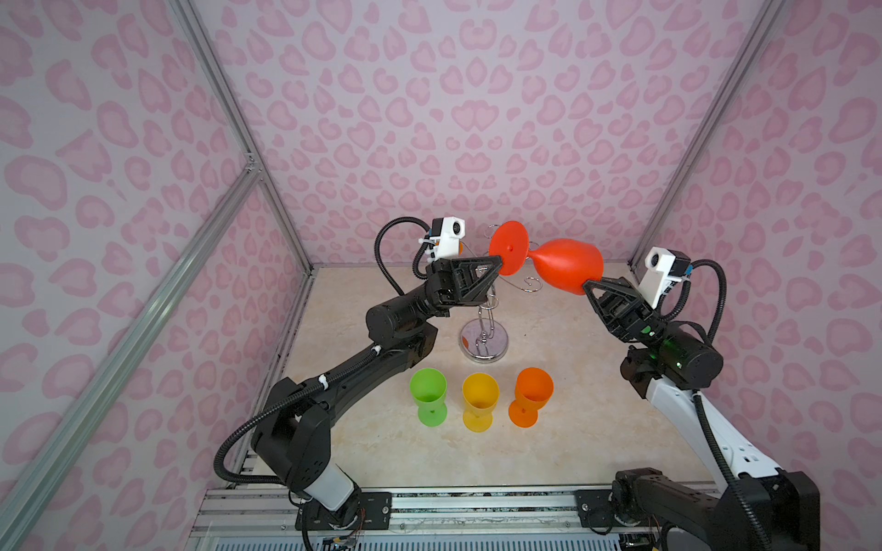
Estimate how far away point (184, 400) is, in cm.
72.2
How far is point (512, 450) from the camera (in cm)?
83.3
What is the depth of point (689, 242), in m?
0.999
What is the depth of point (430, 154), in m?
0.962
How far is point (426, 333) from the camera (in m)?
0.583
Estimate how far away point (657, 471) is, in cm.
66.2
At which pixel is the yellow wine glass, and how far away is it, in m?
(481, 392), 0.813 m
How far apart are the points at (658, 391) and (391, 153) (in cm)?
84.4
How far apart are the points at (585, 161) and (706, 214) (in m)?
0.356
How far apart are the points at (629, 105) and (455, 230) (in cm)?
66.4
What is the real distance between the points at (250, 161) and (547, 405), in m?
0.980
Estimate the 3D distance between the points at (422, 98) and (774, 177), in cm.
81.1
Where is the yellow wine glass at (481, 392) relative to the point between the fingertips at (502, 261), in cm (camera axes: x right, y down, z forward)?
-0.3, 27.9, 33.0
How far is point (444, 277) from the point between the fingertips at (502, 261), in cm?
8.7
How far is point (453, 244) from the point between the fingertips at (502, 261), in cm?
9.2
